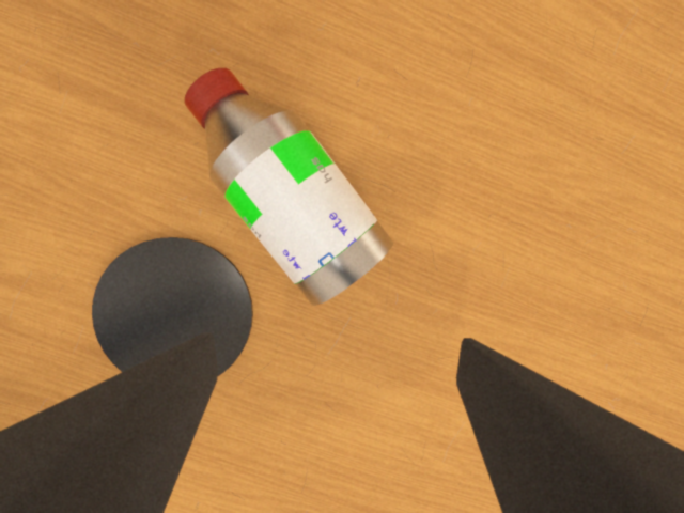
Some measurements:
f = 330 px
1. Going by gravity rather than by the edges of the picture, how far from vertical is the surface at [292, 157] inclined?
67 degrees
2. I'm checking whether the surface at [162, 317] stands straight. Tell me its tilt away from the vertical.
90 degrees
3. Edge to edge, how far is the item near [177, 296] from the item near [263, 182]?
32mm
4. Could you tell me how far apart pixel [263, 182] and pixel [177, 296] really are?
103mm
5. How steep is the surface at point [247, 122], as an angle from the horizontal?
34 degrees
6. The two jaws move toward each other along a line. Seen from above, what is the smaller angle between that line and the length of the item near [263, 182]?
51 degrees
